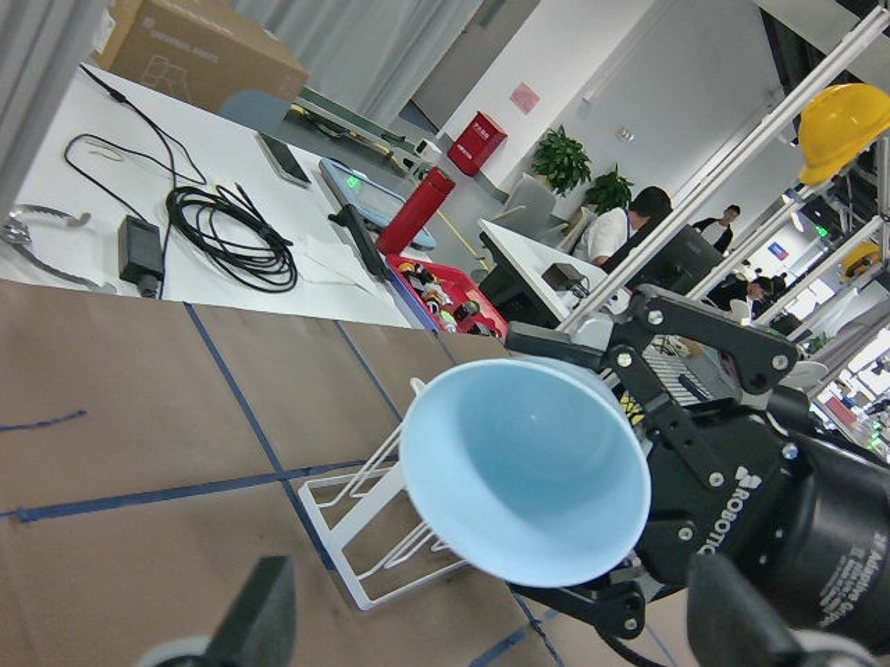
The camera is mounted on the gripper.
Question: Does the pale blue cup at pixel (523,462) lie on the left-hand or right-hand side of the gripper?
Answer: Right.

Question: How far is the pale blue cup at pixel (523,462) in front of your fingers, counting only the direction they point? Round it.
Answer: 11 cm.

